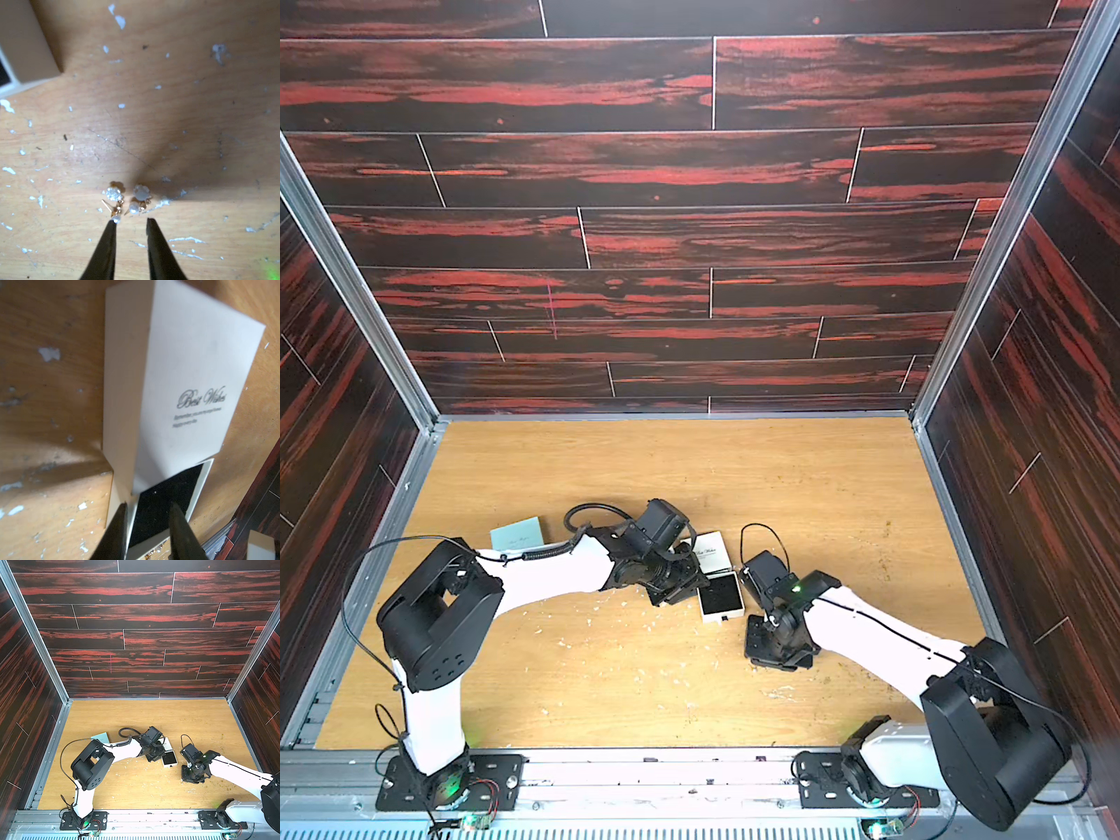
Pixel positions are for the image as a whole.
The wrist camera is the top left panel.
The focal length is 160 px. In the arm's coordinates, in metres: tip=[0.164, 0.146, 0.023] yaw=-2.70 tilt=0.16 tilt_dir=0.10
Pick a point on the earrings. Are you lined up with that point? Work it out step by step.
Earrings: at (114, 193)
Where the gripper would land: (130, 207)
Offset right in the picture ≈ -0.011 m
Offset up in the picture ≈ 0.009 m
Picture right, in the arm's axes = (cos(yaw), sin(yaw)) = (cos(-2.70), sin(-2.70)) = (-0.904, -0.427)
Picture up, in the arm's axes = (-sin(yaw), cos(yaw)) = (0.427, -0.904)
Move = offset right * picture right + offset up * picture up = -0.011 * (-0.904, -0.427) + 0.009 * (0.427, -0.904) = (0.014, -0.003) m
New position = tip + move = (0.164, 0.146) + (0.014, -0.003) = (0.178, 0.143) m
Distance to move = sqrt(0.014^2 + (-0.003)^2) = 0.014 m
Lined up (within 0.02 m)? 0.014 < 0.02, so yes
